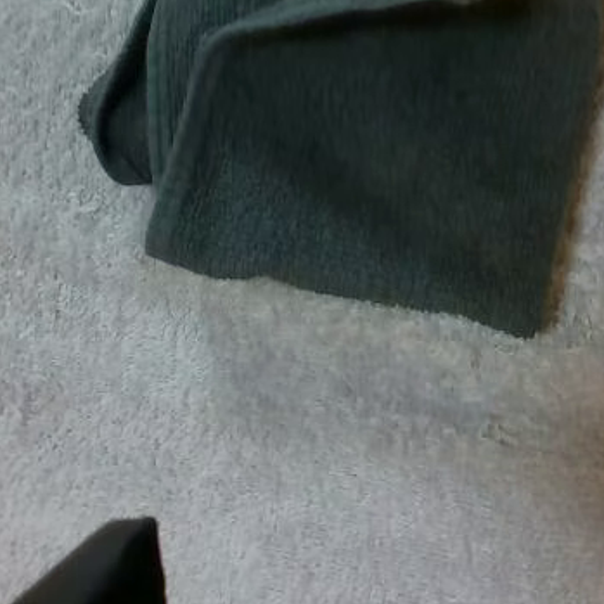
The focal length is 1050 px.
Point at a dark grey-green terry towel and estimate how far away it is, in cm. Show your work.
Location: (353, 77)
Opposite edges: (142, 7), (592, 93)
Apparent span = sqrt((592 - 142)^2 + (93 - 7)^2) = 458 px
Actual span: about 14.5 cm
Distance = focal length * actual span / apparent span = 1050 * 14.5 / 458 = 33.2 cm
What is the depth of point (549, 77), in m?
0.30
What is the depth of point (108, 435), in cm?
34.2
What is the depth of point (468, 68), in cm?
30.6
